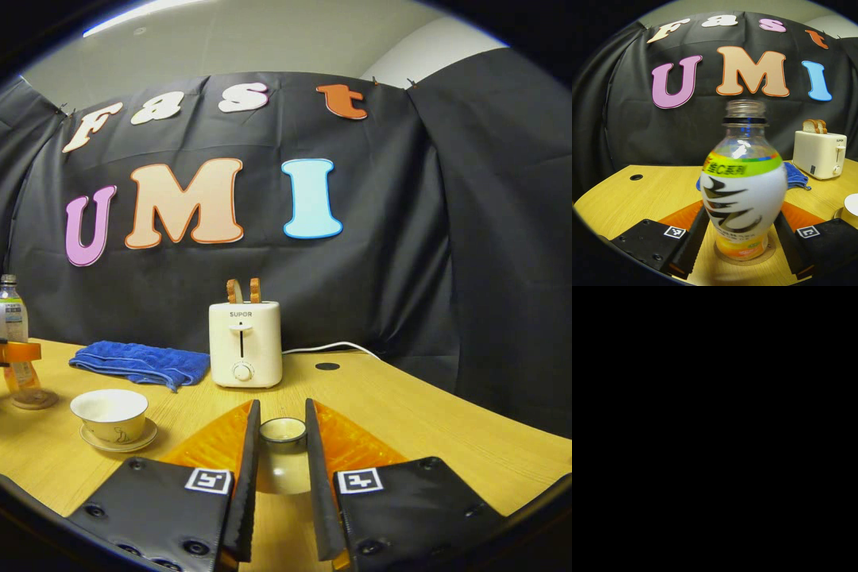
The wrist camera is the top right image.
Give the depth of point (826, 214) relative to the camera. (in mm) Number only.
145
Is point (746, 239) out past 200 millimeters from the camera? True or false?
False.
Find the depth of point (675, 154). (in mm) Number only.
671
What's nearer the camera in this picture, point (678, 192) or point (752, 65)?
point (678, 192)
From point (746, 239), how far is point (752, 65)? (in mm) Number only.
698
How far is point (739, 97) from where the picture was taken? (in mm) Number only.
556
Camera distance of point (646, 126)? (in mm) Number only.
641
